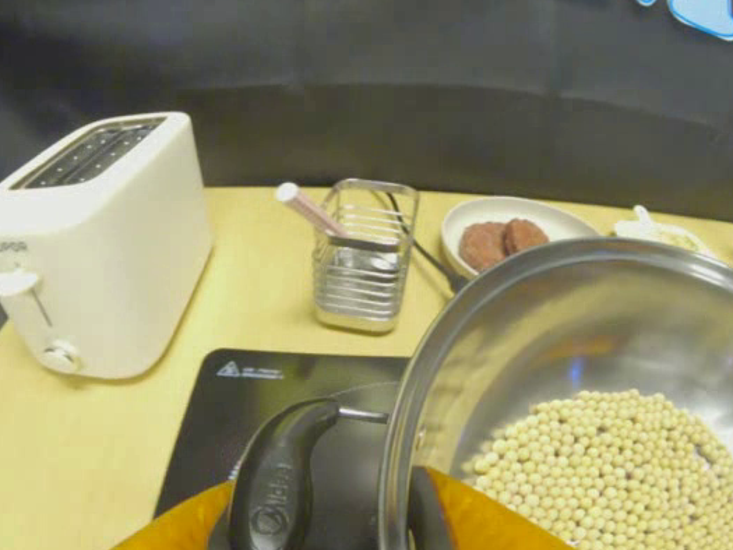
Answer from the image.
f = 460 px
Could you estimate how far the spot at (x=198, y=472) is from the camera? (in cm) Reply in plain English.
The spot at (x=198, y=472) sits 21.6 cm from the camera.
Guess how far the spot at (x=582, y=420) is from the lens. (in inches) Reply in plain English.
The spot at (x=582, y=420) has a depth from the camera of 8.4 in.
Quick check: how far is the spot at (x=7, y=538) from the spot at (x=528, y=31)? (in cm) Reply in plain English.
The spot at (x=7, y=538) and the spot at (x=528, y=31) sit about 77.5 cm from each other.
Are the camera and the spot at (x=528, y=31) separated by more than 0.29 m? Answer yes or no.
Yes.
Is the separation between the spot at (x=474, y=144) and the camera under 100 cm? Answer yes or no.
Yes.
